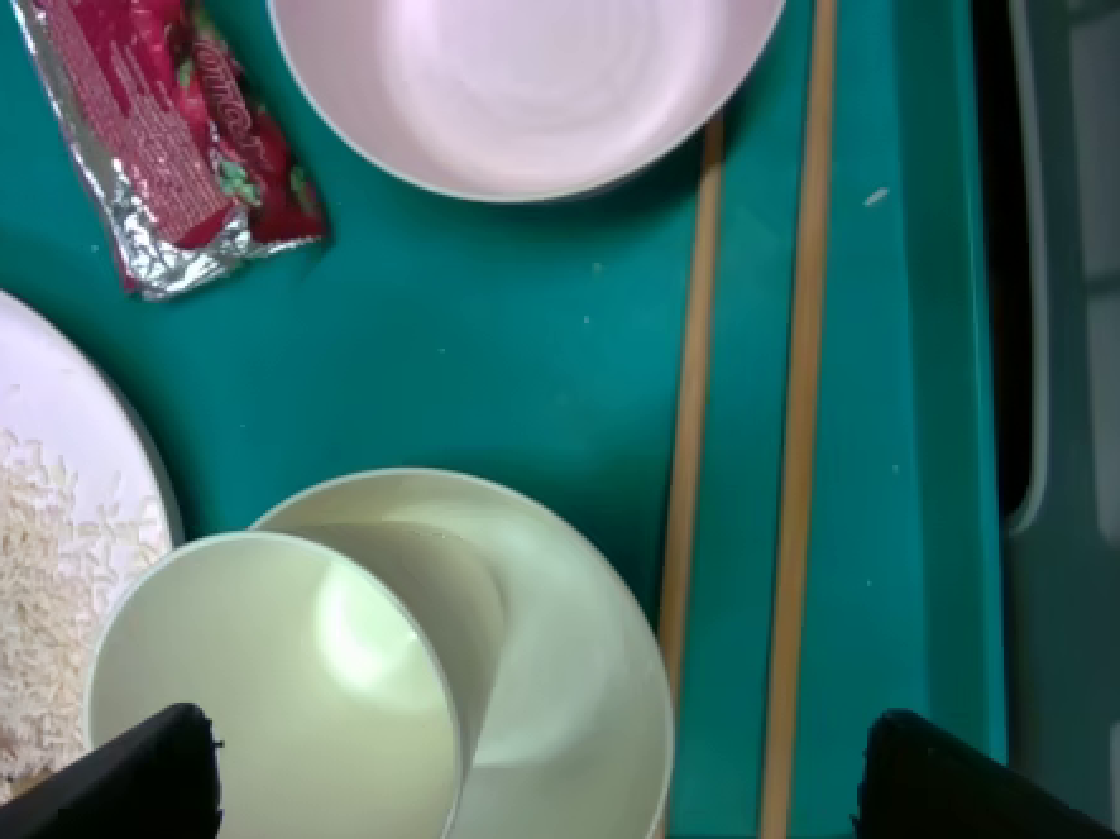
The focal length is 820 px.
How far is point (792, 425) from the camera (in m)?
0.216
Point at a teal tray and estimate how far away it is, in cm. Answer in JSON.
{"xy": [456, 339], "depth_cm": 23.2}
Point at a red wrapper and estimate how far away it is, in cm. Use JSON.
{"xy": [198, 180], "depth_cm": 20.6}
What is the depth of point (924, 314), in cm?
21.1
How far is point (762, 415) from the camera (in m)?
0.221
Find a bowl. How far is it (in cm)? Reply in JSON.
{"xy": [506, 99], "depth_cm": 21.0}
